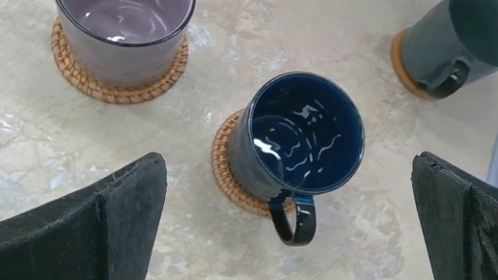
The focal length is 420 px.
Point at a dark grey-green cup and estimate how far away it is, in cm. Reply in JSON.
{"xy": [485, 43], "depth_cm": 42.9}
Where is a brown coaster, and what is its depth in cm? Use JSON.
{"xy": [122, 96], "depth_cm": 33.8}
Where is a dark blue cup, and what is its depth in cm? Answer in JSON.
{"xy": [298, 134], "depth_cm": 37.3}
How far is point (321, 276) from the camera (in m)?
0.36
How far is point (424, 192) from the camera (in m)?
0.14
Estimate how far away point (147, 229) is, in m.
0.13
